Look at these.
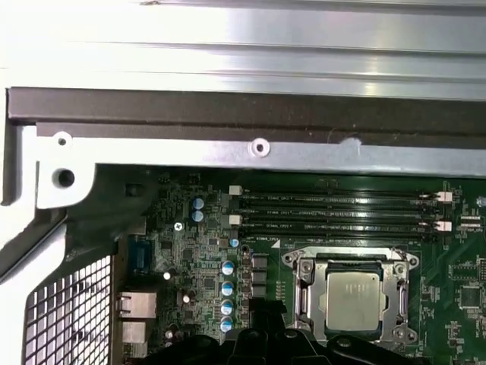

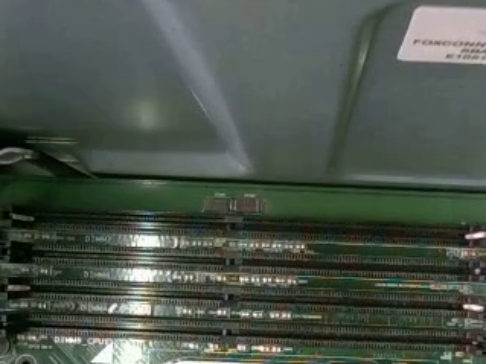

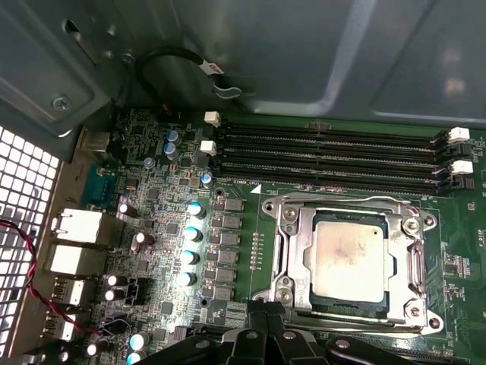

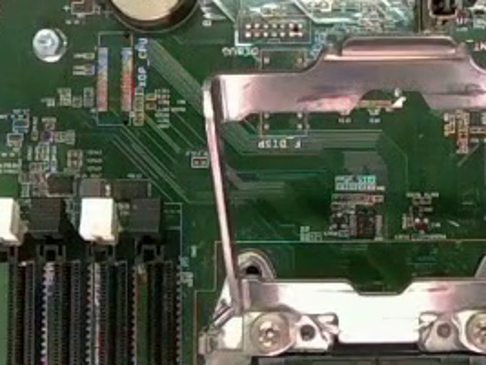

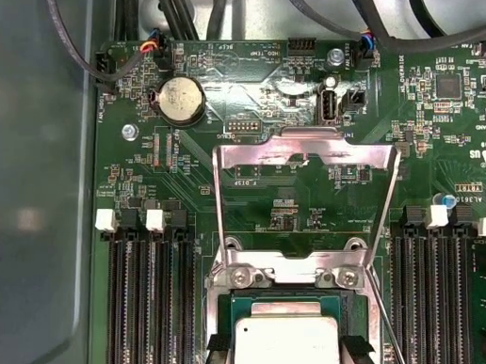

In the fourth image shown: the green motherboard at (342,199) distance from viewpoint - 16.1 centimetres
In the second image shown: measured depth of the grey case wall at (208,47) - 8.4 centimetres
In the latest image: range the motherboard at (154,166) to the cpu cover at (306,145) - 8.0 centimetres
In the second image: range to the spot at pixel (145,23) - 7.9 centimetres
